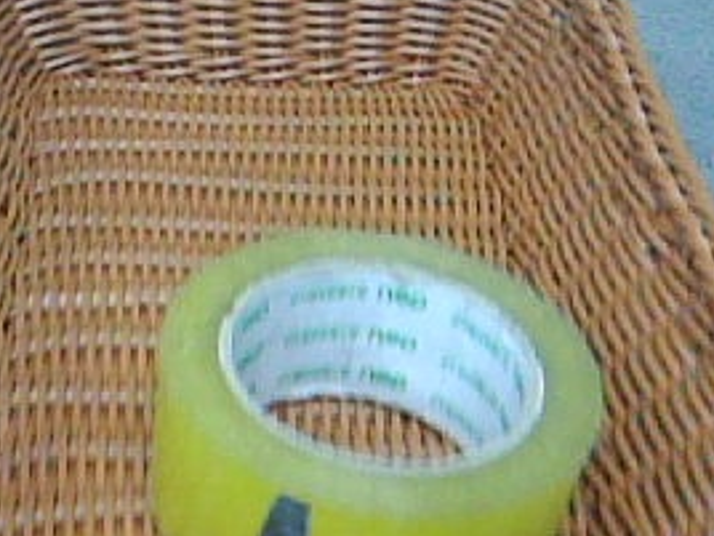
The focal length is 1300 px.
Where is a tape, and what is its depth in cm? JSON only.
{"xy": [411, 326], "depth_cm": 35.7}
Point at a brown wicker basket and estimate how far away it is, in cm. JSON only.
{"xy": [145, 86], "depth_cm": 50.8}
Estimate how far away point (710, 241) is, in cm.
37.5
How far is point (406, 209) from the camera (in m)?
0.465
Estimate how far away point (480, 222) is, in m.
0.461
